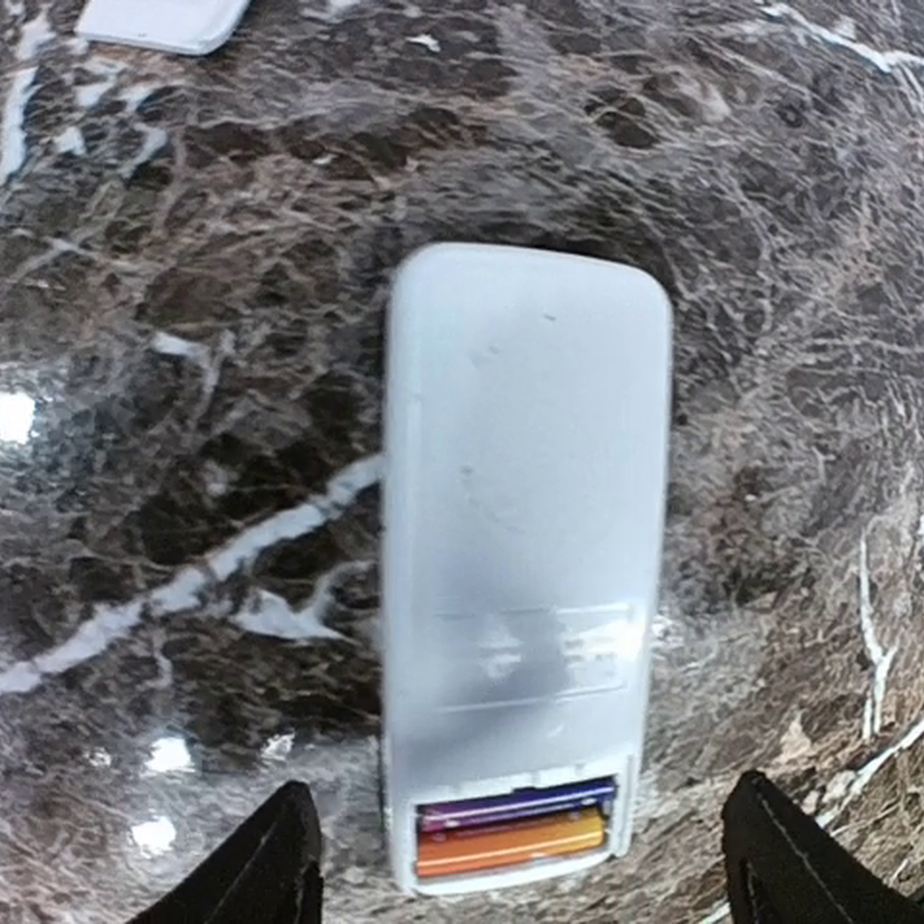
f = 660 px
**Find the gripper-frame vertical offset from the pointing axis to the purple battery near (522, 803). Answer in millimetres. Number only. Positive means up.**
-27

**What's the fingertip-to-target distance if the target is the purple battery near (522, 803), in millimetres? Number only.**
35

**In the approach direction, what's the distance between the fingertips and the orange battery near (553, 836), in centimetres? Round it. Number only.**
2

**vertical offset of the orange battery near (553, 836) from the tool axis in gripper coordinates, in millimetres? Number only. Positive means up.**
-38

